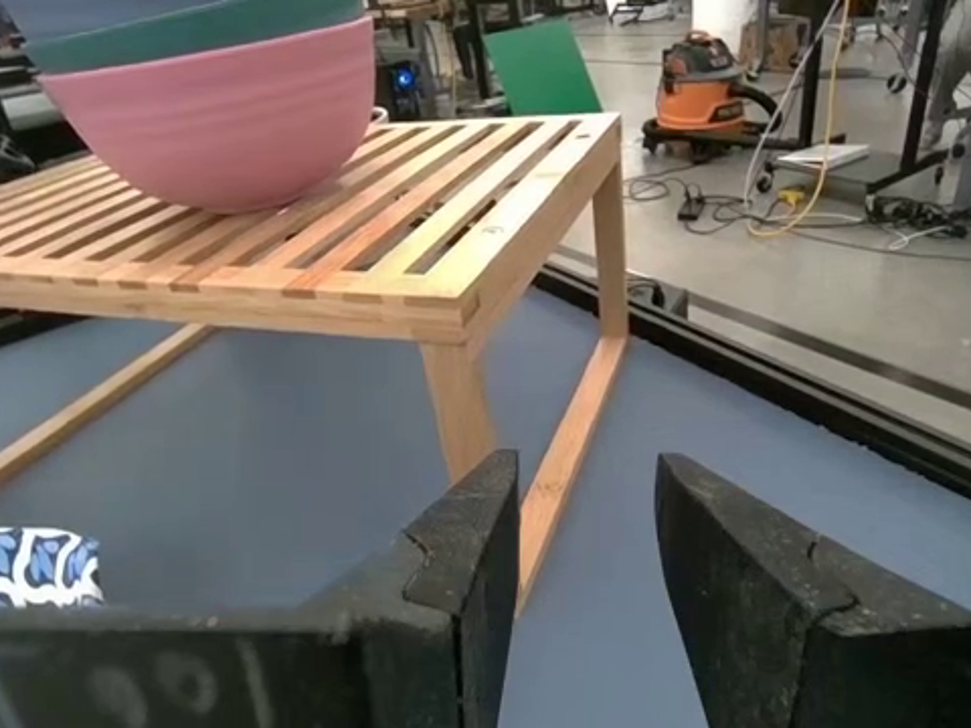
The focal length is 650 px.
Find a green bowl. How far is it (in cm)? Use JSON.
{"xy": [108, 53], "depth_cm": 25.8}
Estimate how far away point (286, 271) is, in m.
0.25
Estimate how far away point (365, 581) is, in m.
0.06
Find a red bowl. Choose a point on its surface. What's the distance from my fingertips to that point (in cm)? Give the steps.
Where the fingertips would meet: pixel (591, 476), depth: about 10.9 cm
Red bowl: pixel (225, 128), depth: about 27.1 cm
Ahead = object depth - fingertip depth = 27.1 - 10.9 = 16.2 cm
Right of the fingertips: about -13.7 cm
Down from the fingertips: about -11.8 cm
Distance = sqrt(ahead^2 + right^2 + down^2) = sqrt(16.2^2 + (-13.7)^2 + (-11.8)^2) = 24.3 cm
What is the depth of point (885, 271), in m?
2.15
